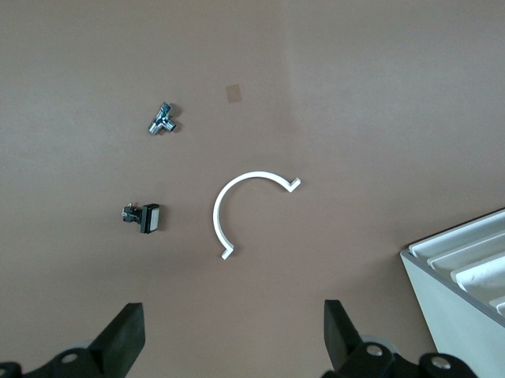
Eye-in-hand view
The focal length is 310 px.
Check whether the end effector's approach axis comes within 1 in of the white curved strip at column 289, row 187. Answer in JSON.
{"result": false}
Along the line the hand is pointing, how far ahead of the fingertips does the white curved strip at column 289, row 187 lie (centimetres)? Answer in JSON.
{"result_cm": 37.8}
